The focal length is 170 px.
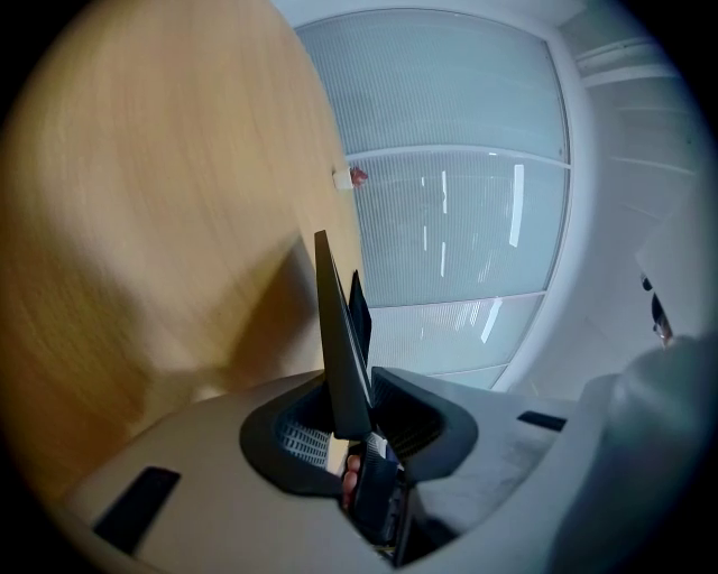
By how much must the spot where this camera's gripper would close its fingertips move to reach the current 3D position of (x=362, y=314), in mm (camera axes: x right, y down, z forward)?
(7, 43, 481)

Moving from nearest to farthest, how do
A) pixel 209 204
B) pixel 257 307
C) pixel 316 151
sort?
pixel 209 204 < pixel 257 307 < pixel 316 151

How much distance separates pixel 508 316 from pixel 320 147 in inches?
77.79

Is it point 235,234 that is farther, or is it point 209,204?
point 235,234

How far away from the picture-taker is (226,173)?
93 mm

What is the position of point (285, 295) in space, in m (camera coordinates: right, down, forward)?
(-0.078, 0.009, 0.171)

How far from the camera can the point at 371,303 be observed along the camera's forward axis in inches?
55.38

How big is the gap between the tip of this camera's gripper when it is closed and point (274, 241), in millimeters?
144

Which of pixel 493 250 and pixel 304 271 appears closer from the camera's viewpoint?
pixel 304 271

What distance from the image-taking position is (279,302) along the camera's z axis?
0.525 ft

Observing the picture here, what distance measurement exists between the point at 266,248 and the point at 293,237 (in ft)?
0.19

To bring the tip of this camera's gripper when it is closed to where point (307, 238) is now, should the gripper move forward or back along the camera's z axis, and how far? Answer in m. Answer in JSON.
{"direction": "forward", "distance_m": 0.129}

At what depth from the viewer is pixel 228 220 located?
10.0cm

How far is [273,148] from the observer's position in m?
0.15

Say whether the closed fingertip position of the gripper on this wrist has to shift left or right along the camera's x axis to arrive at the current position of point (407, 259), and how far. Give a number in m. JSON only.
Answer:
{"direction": "right", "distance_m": 0.342}

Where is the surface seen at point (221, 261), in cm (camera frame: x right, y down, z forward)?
(-9.2, -1.7, 9.5)

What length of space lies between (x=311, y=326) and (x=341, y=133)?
1111 millimetres

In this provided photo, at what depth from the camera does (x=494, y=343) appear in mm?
1541

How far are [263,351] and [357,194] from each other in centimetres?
106.9

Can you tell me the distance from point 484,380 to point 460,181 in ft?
8.43

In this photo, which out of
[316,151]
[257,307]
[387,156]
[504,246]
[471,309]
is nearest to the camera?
[257,307]

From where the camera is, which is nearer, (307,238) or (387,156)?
(307,238)

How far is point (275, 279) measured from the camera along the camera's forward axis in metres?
0.16

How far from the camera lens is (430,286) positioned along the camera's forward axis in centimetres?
126.9

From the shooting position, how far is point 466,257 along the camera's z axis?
1.11m

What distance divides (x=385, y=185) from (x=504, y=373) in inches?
110.58

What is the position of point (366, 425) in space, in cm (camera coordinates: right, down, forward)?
(0.4, 7.6, 7.8)
